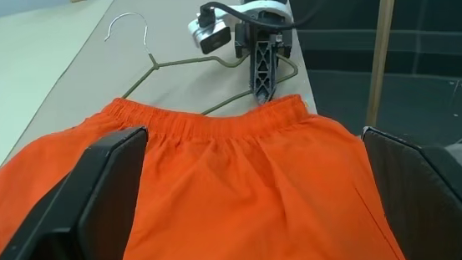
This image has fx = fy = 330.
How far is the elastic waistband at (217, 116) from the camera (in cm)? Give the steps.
True span ≈ 22.4 cm
Opposite edges: (116, 119), (309, 115)
Apparent span = sqrt((309 - 116)^2 + (119 - 115)^2) = 193 px
Depth = focal length * true span / apparent span = 330 * 22.4 / 193 = 38.3 cm
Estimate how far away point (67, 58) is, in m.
0.599
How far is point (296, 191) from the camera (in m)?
0.285
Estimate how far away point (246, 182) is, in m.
0.307
